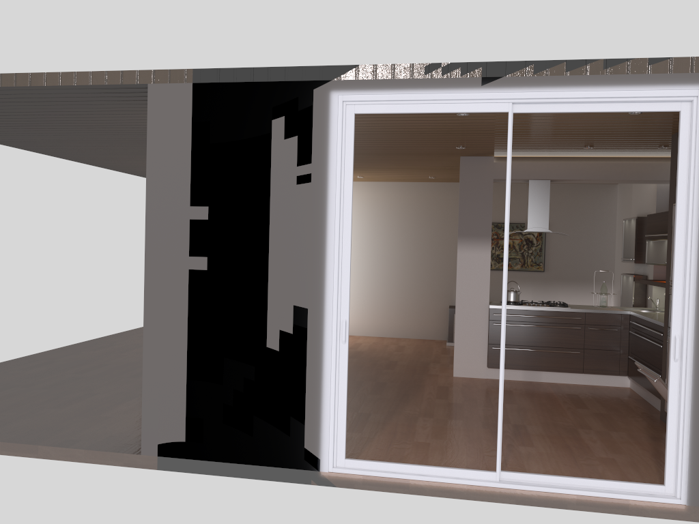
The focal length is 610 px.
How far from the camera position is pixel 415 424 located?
5.38 metres

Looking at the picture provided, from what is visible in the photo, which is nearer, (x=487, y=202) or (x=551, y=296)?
(x=487, y=202)

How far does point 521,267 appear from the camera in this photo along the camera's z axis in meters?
10.1

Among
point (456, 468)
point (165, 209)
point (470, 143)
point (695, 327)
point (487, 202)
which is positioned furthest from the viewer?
point (487, 202)

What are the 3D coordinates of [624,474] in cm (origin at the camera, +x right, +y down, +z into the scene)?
(196, 151, 431)

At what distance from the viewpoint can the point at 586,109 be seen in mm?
3906

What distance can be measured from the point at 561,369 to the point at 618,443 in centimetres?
217

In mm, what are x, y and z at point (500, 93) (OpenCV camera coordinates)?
(982, -1098, 3949)

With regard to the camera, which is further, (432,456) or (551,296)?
(551,296)

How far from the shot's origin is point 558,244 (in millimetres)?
10020

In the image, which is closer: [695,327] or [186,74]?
[695,327]

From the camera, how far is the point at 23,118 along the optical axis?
576 centimetres

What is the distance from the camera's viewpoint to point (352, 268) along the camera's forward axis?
10.6 m

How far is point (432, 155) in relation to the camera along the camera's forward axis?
739 cm

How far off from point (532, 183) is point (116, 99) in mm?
4766

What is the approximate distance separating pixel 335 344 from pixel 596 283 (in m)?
7.11

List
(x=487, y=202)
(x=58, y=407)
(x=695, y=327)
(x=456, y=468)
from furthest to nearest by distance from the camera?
1. (x=487, y=202)
2. (x=58, y=407)
3. (x=456, y=468)
4. (x=695, y=327)

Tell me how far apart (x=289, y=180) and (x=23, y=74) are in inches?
87.1

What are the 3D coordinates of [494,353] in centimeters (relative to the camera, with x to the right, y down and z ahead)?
(174, 110, 728)

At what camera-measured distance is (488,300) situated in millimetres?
7356

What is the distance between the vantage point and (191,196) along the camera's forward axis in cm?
432

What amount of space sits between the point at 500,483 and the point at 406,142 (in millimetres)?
3725

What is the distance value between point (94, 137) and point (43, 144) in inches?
41.5
